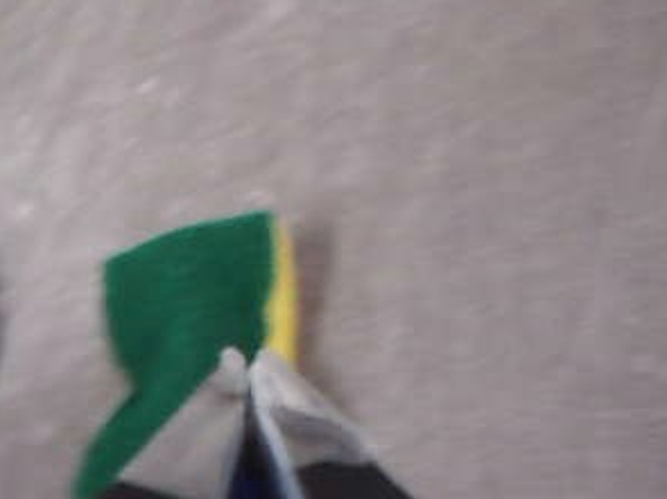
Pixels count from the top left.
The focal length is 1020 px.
| the spot at pixel (541, 292) depth estimate | 31.6 cm |
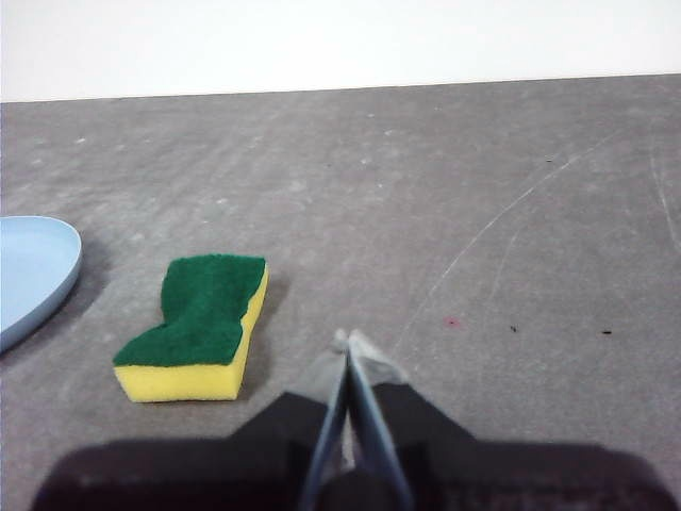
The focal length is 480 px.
| the spot at pixel (643, 426) depth estimate | 23.4 cm |
